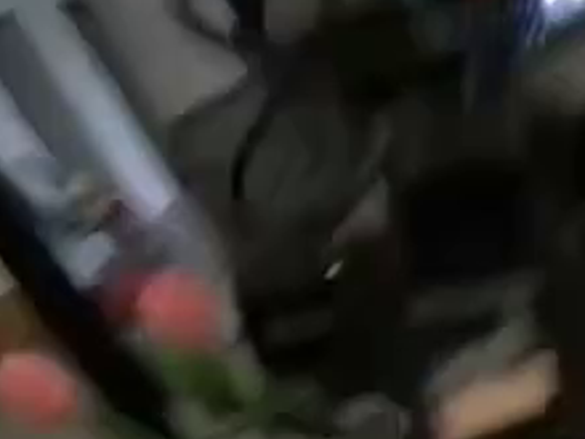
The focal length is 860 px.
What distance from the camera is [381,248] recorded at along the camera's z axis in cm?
33.1

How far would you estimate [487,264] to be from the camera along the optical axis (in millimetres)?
330

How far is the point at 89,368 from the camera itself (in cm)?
68.8

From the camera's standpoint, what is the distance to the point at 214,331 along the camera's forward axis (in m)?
0.49

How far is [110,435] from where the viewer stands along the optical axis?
1.776ft
